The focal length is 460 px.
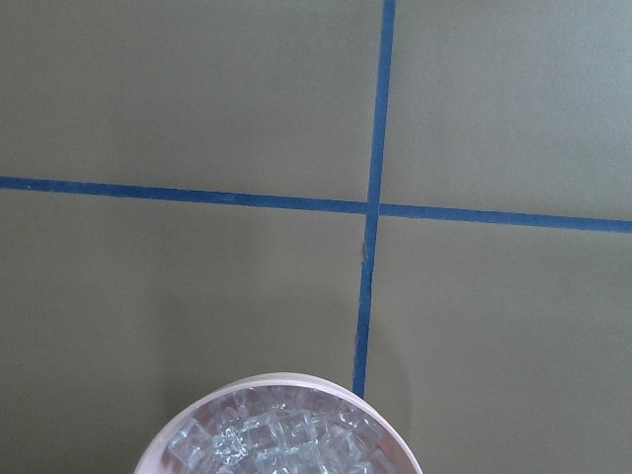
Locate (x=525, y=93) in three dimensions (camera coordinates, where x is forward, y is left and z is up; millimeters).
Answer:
(383, -175, 119)

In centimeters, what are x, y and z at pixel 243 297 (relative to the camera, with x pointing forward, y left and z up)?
(38.8, 6.3, -5.3)

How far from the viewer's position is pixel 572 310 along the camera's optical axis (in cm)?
38.8

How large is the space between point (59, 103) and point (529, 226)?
1.346ft

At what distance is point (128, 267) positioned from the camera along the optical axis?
388 millimetres

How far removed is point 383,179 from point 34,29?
32.0cm

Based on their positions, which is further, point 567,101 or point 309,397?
point 567,101

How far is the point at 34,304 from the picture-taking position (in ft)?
1.275

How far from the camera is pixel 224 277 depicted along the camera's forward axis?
0.388 meters

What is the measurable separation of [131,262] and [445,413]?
0.975 feet

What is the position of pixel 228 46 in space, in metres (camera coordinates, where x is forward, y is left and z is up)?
(0.382, 0.074, 0.158)

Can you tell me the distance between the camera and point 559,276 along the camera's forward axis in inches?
15.26

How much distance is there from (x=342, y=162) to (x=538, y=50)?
7.45 inches

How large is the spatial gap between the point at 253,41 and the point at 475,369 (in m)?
0.335

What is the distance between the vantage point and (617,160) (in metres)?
0.385

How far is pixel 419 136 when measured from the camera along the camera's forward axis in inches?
15.12

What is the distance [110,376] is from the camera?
390 mm

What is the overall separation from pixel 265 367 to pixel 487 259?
0.210 m

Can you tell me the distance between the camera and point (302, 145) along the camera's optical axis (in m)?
0.385

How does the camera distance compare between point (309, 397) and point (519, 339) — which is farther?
point (519, 339)
